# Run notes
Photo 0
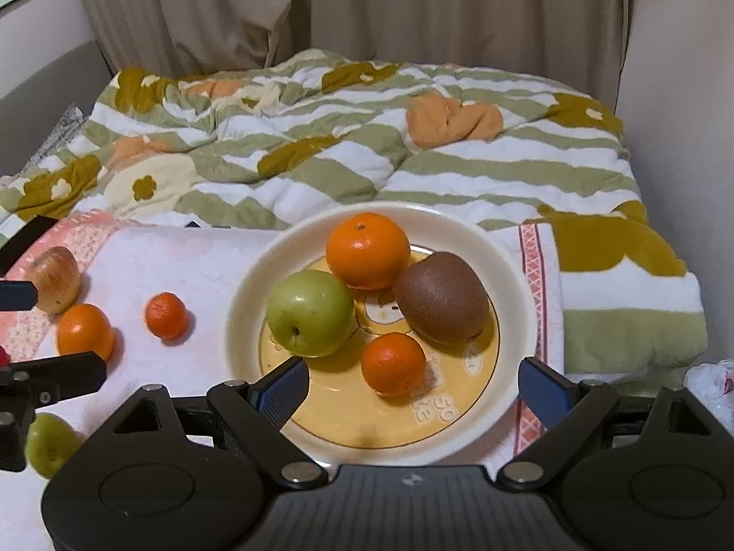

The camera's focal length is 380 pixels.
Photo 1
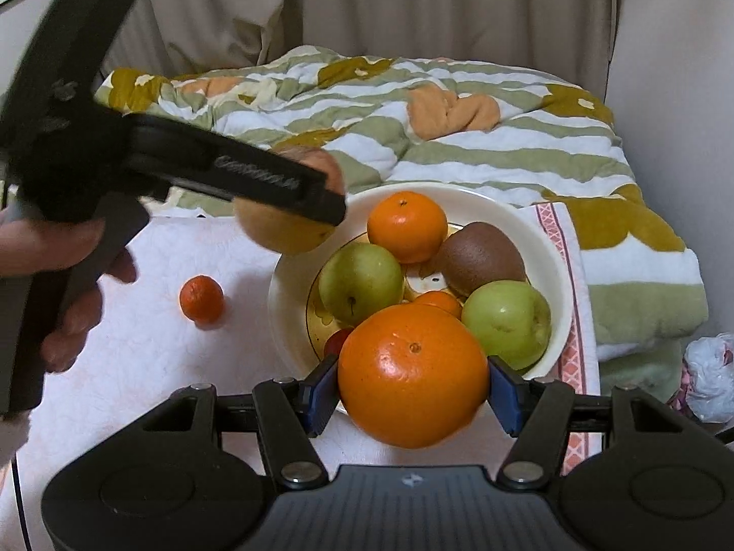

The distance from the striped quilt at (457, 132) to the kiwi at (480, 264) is 25 inches.
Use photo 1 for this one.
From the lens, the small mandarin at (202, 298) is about 10 inches away.
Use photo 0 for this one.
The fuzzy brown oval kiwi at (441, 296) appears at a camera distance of 9 inches.
